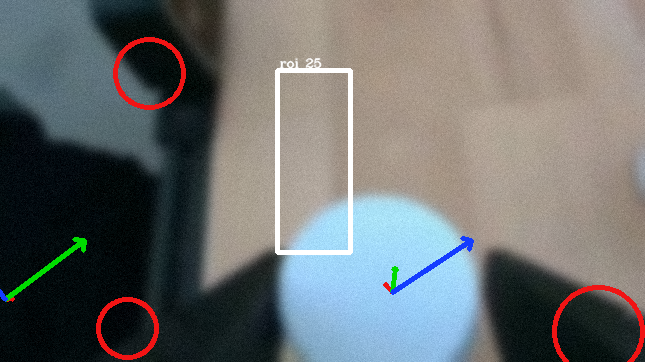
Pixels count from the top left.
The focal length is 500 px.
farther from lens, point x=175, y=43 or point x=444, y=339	Point x=175, y=43
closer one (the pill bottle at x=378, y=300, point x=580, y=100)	The pill bottle at x=378, y=300
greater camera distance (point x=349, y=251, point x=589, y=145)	Point x=589, y=145
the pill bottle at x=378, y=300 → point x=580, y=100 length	128 millimetres
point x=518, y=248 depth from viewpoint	152 millimetres
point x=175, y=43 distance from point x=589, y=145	143 millimetres
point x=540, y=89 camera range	173 millimetres
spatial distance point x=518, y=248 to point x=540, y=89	60 millimetres
